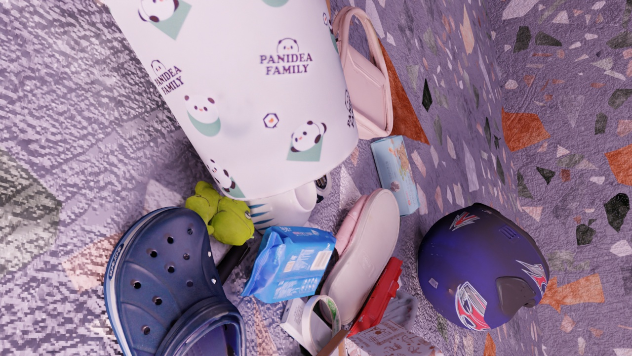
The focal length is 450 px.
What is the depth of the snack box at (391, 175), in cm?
100.4
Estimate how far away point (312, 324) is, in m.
0.646
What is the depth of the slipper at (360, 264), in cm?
78.7
